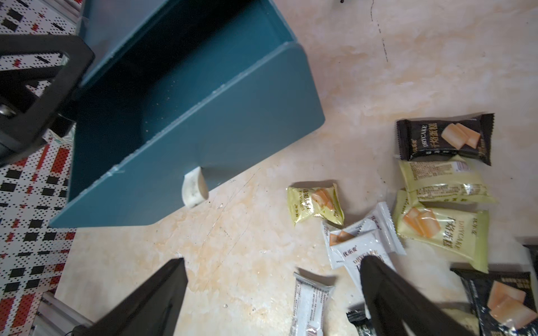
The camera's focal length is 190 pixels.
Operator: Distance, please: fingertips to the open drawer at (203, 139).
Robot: 78 mm.
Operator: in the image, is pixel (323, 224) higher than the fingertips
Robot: Yes.
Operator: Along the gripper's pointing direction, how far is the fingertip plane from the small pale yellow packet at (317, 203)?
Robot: 137 mm.
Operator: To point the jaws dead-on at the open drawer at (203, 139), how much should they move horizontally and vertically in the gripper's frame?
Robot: Left: 40 mm and up: 52 mm.
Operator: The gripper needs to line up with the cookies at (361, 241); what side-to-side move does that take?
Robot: Right: 98 mm.
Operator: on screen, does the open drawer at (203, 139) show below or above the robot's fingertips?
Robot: Above.
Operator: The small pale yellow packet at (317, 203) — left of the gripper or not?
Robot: No.
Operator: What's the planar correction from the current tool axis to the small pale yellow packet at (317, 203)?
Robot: Right: 60 mm and down: 62 mm.
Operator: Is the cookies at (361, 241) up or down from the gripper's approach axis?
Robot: Down.
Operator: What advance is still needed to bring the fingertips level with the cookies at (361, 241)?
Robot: 88 mm.
